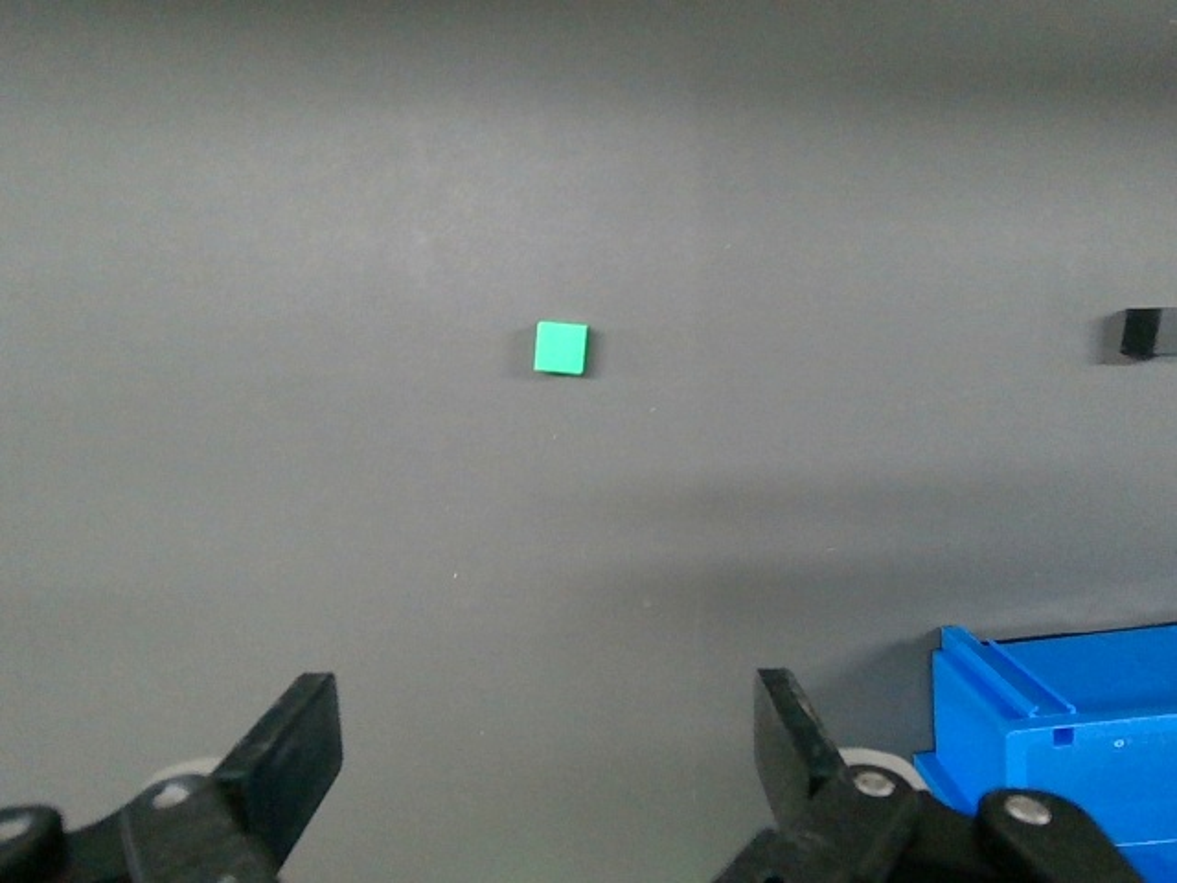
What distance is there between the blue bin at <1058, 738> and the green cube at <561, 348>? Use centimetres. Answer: ~41.8 cm
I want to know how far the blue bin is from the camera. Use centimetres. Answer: ~45.1 cm
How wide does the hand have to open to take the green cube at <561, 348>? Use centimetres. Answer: ~4.1 cm
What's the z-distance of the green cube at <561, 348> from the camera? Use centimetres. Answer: ~52.4 cm
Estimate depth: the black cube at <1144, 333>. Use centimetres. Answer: ~52.6 cm
